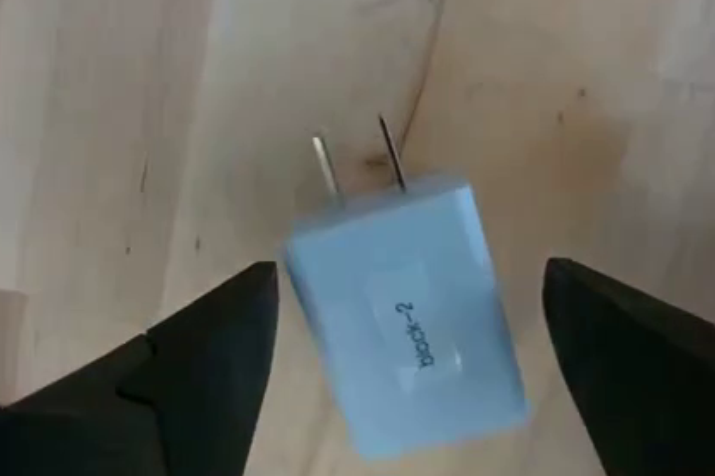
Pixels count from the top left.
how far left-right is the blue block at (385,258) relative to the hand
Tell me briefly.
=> Best guess: 8mm left.
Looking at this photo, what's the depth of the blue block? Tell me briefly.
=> I'd estimate 100mm.
